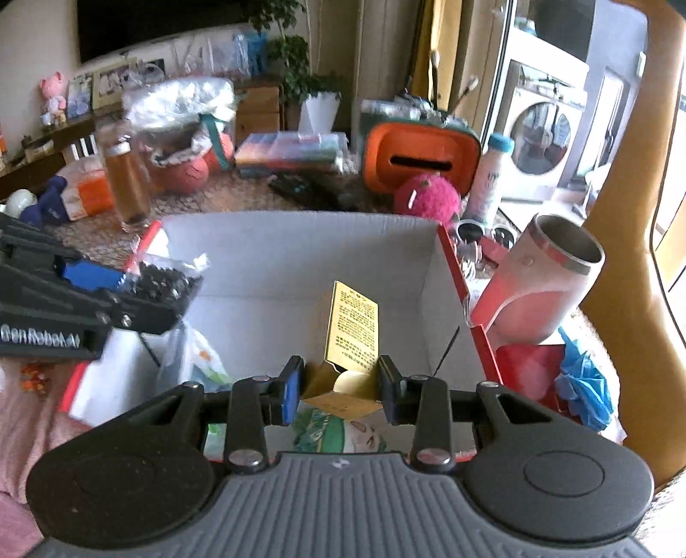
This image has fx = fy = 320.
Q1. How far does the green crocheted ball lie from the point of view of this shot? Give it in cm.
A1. can't see any green crocheted ball

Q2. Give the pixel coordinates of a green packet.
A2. (335,434)

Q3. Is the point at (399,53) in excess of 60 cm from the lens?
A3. yes

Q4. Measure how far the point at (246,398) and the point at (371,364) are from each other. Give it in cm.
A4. 6.8 cm

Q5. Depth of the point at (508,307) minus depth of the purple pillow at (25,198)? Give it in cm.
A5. not in this picture

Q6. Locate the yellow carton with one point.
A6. (354,329)

